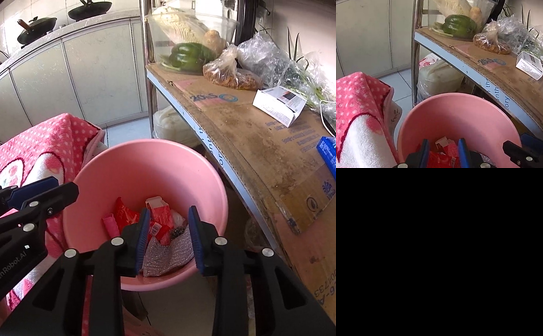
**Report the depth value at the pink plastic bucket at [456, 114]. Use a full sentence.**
The pink plastic bucket at [456, 114] appears at a camera distance of 306 mm.

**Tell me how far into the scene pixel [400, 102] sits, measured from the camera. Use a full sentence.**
The depth of pixel [400, 102] is 846 mm.

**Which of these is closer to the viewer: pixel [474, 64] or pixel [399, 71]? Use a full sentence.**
Of pixel [474, 64] and pixel [399, 71], the one in front from the camera's view is pixel [474, 64].

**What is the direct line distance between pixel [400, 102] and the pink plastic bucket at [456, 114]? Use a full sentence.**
As the crow flies, pixel [400, 102] to the pink plastic bucket at [456, 114] is 622 mm.

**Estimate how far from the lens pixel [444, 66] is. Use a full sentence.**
The estimated depth of pixel [444, 66] from the camera is 537 mm.

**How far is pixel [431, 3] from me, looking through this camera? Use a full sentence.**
The image puts pixel [431, 3] at a depth of 394 mm.

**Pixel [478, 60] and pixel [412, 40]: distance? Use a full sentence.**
The estimated distance from pixel [412, 40] to pixel [478, 60] is 320 mm.

